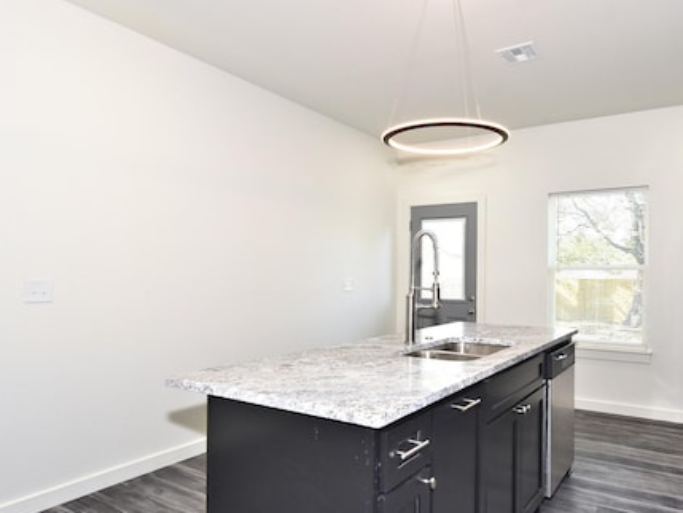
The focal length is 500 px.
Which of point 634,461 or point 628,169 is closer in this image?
point 634,461

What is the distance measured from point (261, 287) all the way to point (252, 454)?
2.68 meters

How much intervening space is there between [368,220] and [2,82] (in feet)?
11.3

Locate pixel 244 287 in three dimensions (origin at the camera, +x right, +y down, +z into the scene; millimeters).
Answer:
(-765, 255, 4126)

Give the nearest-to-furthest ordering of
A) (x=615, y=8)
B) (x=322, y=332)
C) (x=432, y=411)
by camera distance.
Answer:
(x=432, y=411) → (x=615, y=8) → (x=322, y=332)

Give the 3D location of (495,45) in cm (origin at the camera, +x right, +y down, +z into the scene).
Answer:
(103, -140, 326)

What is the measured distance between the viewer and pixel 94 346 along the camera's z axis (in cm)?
321

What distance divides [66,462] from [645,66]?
4.61m

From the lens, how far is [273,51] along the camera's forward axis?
11.8 feet

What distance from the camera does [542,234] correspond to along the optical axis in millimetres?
4933

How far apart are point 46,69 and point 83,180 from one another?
2.06 feet

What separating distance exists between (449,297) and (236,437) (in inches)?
168

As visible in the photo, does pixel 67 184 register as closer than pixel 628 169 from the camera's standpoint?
Yes

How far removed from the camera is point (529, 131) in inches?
199

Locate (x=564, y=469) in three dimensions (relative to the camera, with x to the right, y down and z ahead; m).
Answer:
(1.33, 1.27, 2.80)

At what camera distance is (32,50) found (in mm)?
2993

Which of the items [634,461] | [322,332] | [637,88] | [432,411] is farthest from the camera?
[322,332]

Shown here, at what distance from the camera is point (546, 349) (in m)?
2.63

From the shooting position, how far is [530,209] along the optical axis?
16.5 feet

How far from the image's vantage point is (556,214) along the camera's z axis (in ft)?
16.2

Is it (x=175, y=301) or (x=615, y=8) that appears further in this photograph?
(x=175, y=301)

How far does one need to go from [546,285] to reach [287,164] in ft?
9.24

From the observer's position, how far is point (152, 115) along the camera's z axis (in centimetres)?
355
